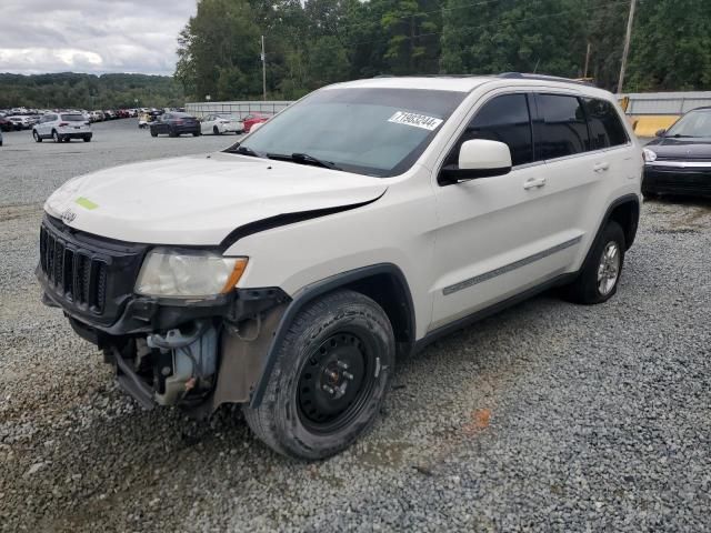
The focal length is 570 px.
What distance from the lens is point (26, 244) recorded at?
22.1 feet

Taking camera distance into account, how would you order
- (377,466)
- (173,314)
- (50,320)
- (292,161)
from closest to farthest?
(173,314), (377,466), (292,161), (50,320)

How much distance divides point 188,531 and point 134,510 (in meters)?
0.28

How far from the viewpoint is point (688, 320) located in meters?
4.55

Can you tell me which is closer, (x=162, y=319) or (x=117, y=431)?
(x=162, y=319)

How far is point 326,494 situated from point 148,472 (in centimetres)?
85

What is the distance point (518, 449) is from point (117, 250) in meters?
2.12

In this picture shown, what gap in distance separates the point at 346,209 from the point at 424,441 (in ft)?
4.18

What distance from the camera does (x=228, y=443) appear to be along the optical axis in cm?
290

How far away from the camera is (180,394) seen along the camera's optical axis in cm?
240

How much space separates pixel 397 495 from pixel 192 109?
72803mm

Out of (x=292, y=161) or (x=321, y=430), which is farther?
(x=292, y=161)

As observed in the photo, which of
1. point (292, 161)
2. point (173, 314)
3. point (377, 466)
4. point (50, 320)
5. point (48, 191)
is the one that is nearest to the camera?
point (173, 314)

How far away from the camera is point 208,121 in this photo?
3269cm

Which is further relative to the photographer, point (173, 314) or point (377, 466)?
point (377, 466)

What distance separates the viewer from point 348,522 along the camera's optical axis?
239 centimetres

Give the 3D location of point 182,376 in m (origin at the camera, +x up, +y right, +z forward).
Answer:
(-0.46, -0.72, 2.38)

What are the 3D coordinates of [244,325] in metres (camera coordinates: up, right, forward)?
(-0.25, -0.46, 2.36)

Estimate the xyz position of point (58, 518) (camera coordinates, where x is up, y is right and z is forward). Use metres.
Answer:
(-1.06, -1.25, 2.39)

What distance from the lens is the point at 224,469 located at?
2.71 metres

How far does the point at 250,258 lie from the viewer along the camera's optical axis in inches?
89.5

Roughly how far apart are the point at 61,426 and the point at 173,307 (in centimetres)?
137

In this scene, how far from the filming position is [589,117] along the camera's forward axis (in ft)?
14.8
